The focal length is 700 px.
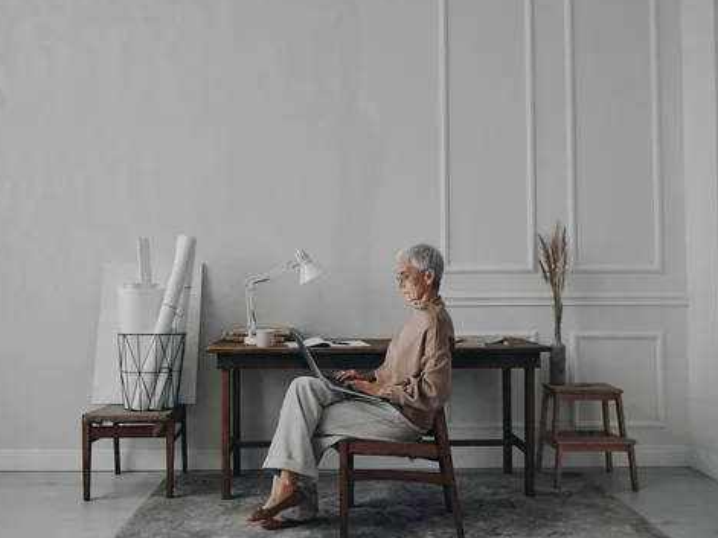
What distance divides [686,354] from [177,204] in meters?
3.40

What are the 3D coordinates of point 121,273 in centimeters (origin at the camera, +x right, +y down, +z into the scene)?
(-151, 3, 435)

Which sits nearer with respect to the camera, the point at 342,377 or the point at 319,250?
the point at 342,377

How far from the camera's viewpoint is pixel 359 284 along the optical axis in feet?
14.6

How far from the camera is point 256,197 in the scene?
444 centimetres

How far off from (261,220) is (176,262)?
2.25 ft

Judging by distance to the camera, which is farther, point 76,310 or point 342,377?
point 76,310

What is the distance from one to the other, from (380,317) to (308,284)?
50 centimetres

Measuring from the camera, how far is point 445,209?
448cm

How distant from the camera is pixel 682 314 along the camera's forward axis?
458 cm

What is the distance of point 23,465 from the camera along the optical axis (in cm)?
433

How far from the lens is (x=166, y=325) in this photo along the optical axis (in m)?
3.95

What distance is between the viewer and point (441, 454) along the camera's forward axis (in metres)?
3.21

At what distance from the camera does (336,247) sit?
4.46 metres

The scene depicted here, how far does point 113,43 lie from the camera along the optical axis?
4410mm

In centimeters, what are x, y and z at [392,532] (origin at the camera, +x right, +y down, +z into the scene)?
(15, 123, 328)

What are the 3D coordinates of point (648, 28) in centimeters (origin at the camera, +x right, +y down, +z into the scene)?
(188, -156, 460)

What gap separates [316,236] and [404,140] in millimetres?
842

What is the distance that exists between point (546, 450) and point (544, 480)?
0.34m

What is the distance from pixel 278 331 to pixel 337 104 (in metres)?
1.52

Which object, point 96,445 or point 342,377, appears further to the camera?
point 96,445
